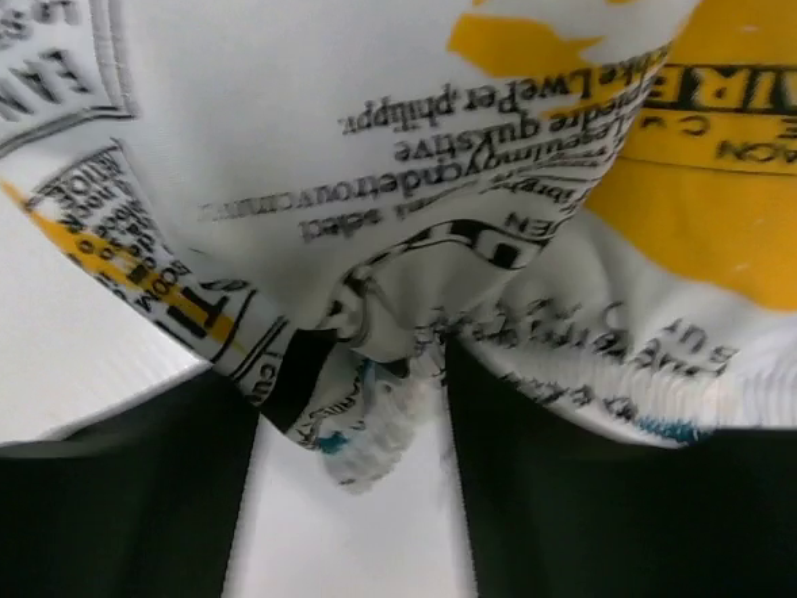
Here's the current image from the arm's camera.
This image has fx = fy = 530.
How distant is the fabric located at (329, 161) from the gripper fingertips? -> Something like 8.3cm.
